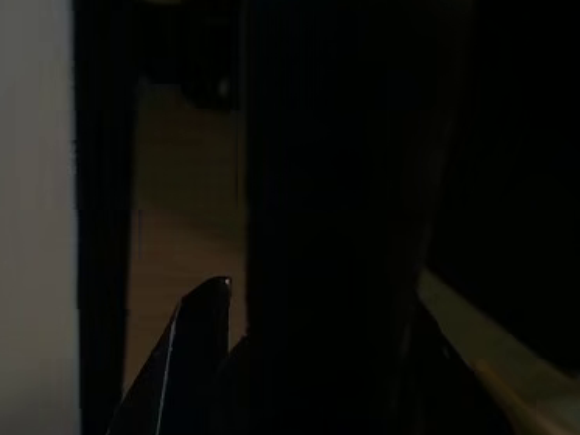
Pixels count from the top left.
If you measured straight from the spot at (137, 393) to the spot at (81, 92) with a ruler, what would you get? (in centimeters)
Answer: 29.7 centimeters
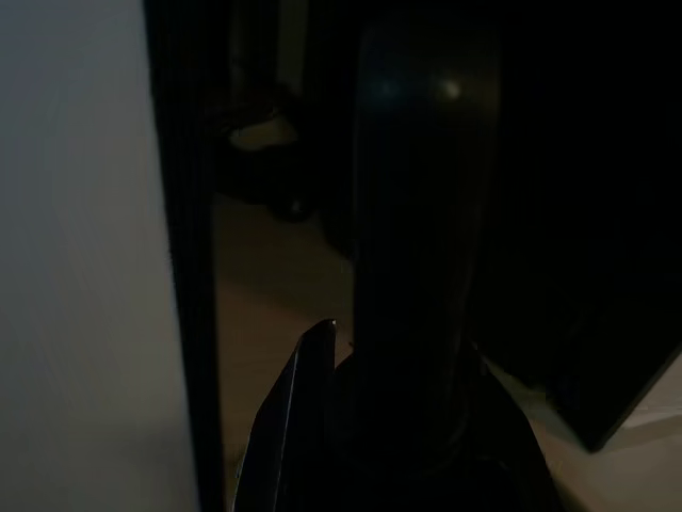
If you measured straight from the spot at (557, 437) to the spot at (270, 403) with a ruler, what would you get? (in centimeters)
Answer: 95.7 centimeters
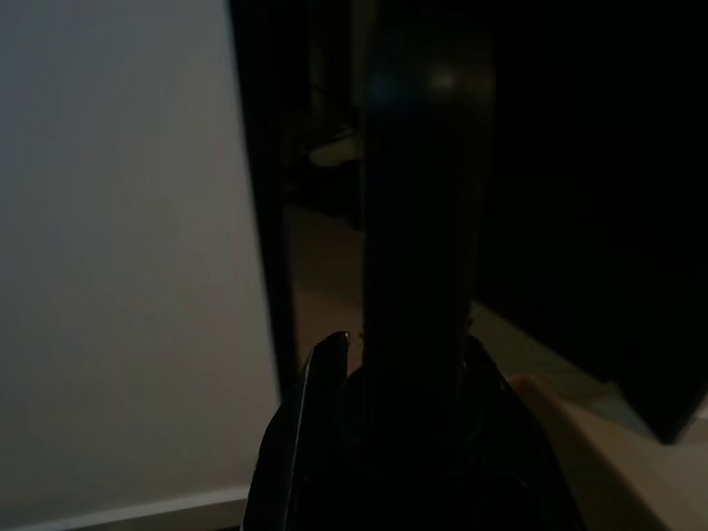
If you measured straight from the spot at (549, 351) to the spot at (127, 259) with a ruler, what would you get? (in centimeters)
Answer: 83.2 centimeters
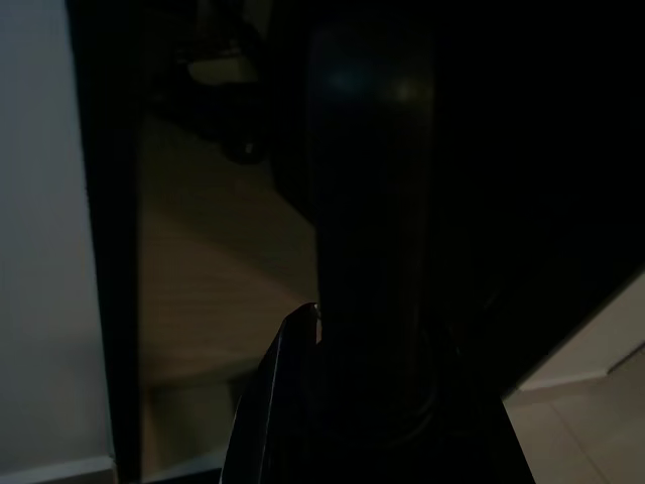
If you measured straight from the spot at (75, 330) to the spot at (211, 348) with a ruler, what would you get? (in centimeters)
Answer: 41.3 centimeters
